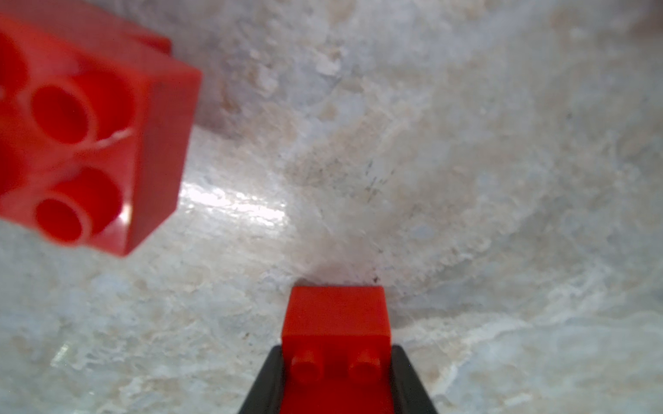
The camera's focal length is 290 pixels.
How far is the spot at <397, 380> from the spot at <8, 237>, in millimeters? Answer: approx 135 millimeters
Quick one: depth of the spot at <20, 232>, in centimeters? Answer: Maybe 10.4 centimeters.
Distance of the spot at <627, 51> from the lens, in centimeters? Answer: The spot at <627, 51> sits about 6.5 centimeters away.
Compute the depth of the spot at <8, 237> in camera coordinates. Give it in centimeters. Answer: It's about 10.5 centimeters away.
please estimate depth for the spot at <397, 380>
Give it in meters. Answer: Depth: 0.077 meters.
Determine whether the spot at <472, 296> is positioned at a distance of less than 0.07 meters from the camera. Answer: no
